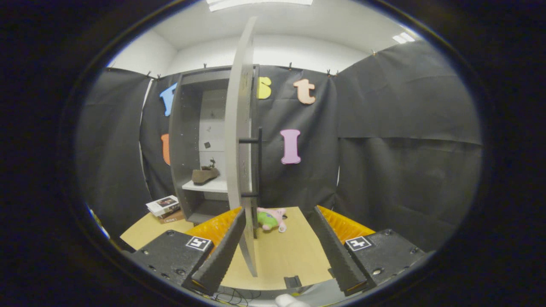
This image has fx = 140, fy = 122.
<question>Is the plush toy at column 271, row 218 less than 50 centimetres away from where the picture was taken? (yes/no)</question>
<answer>No</answer>
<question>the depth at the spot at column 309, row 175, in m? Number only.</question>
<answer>1.093</answer>
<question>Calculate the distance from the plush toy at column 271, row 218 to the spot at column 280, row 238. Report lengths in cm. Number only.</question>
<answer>14.8</answer>
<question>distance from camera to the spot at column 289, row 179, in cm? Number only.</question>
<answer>108.5</answer>
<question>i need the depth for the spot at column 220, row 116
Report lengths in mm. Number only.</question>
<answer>748</answer>
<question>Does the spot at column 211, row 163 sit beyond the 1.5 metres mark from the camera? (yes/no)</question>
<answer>No</answer>
